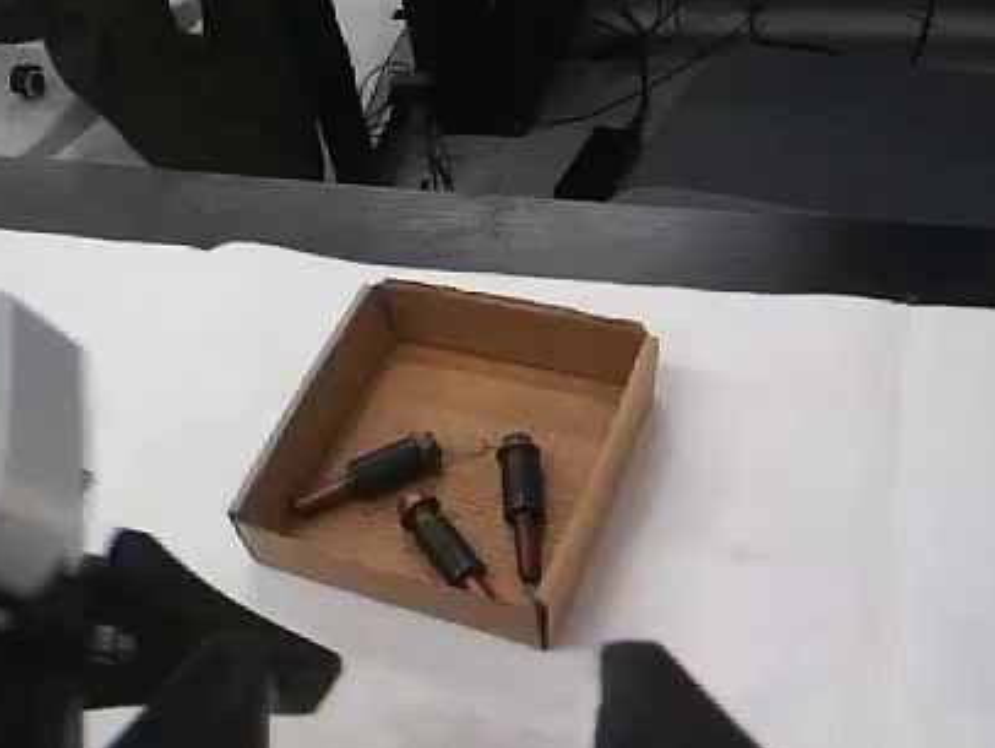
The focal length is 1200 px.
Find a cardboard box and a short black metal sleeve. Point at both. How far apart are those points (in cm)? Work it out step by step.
Cardboard box: pixel (471, 369), depth ≈ 61.5 cm
Short black metal sleeve: pixel (412, 459), depth ≈ 56.7 cm
Offset in the image plane ≈ 5.3 cm
Depth offset = 61.5 - 56.7 = 4.8 cm
Total distance = √(offset in the image plane² + depth offset²) = √(5.3² + 4.8²) = 7.2 cm
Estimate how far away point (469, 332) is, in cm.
61.1
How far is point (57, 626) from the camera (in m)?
0.278
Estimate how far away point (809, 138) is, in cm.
112.3
